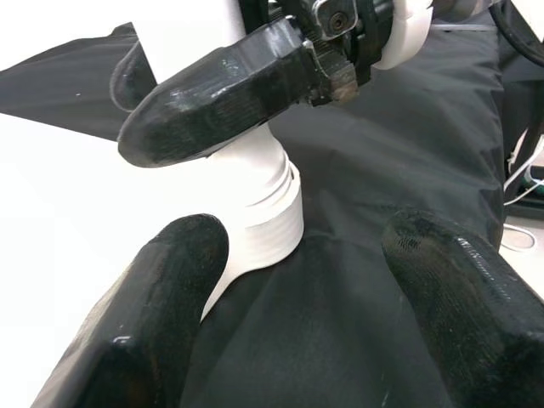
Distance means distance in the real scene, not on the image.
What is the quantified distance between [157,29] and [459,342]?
0.392 feet

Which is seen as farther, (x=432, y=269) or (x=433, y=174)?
(x=433, y=174)

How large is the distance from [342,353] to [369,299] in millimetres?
29

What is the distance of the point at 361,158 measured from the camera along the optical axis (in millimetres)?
244

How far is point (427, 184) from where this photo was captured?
0.215m

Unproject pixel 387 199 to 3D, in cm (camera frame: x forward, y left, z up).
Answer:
(21.4, -6.8, 0.2)

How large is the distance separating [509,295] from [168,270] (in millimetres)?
63

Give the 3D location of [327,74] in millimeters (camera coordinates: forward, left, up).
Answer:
(107, -16, 40)

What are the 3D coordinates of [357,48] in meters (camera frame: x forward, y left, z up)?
(0.118, -0.027, 0.052)

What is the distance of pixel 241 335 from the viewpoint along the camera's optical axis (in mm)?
165

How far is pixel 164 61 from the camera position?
11.8 centimetres

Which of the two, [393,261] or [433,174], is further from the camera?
[433,174]

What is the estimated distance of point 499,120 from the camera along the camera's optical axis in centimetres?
25.9

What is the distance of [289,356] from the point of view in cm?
15.3

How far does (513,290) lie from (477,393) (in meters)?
0.020

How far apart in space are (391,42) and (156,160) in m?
0.089

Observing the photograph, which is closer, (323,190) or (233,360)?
(233,360)

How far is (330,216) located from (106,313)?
16.4 centimetres

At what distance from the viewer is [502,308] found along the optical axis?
0.193 ft

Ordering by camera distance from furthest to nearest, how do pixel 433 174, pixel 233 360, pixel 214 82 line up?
pixel 433 174 > pixel 233 360 > pixel 214 82

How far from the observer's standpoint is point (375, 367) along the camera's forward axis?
0.469 feet

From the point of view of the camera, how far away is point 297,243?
0.193 m

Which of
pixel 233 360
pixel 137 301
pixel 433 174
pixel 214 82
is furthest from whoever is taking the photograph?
pixel 433 174
